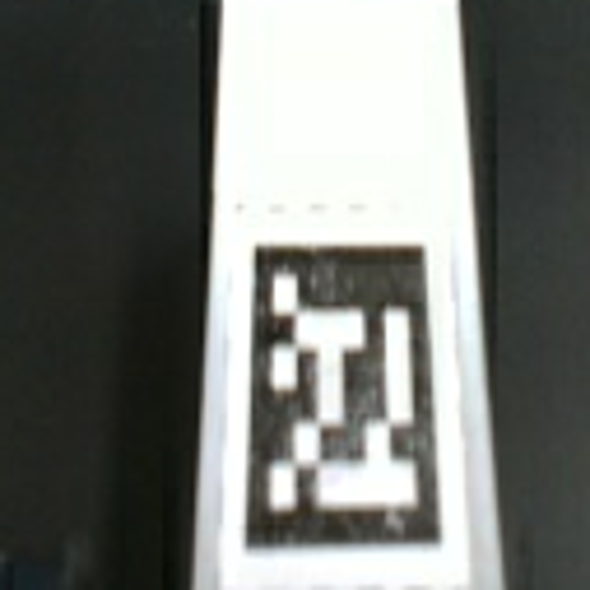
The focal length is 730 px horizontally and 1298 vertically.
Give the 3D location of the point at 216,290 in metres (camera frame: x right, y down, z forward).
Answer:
(-0.009, 0.000, 0.080)

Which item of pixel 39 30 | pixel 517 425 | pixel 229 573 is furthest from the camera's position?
pixel 39 30

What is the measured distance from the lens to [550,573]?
102 millimetres

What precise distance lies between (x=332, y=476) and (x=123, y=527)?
4.1 centimetres

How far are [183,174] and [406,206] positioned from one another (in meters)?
0.049

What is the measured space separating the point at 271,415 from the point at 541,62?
7.5cm

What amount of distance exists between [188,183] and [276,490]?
0.173ft

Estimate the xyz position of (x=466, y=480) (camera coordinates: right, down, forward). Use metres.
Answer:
(0.017, 0.011, 0.074)

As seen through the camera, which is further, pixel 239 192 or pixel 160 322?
pixel 160 322

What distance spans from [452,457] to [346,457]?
11 mm

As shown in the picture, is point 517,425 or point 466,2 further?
point 466,2

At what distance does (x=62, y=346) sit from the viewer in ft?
0.368

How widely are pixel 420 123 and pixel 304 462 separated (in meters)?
0.027

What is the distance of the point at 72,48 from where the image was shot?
0.419 feet

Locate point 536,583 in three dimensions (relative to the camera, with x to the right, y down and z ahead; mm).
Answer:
(34, 23, 102)

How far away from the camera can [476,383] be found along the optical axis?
0.077m

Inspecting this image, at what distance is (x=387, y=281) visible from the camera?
8.0cm

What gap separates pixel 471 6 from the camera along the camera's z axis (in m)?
0.130

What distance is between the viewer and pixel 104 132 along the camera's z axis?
12.3 centimetres

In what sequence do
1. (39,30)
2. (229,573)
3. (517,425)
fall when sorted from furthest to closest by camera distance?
(39,30)
(517,425)
(229,573)

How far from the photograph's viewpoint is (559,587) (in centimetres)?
10.1

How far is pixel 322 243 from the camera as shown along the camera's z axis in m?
0.081
